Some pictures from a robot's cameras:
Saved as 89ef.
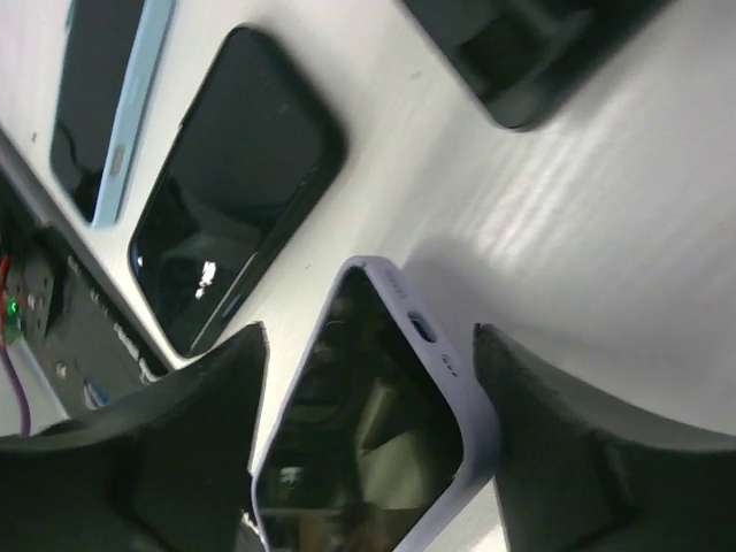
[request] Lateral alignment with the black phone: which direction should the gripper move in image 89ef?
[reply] left
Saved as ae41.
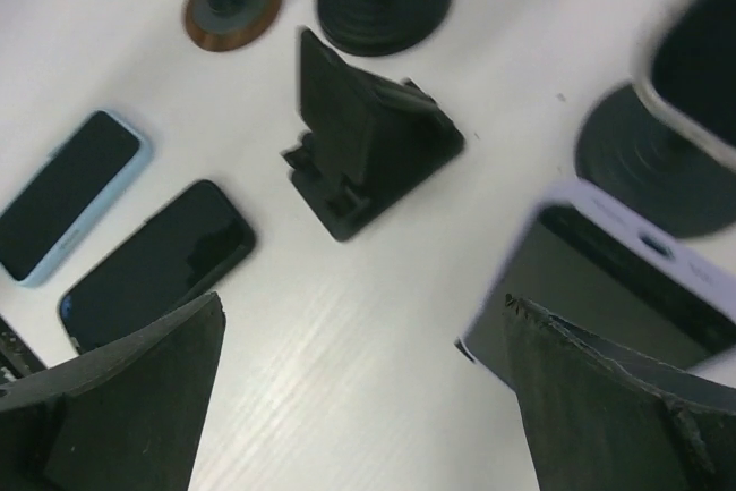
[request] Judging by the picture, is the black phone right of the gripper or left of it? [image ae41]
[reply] left
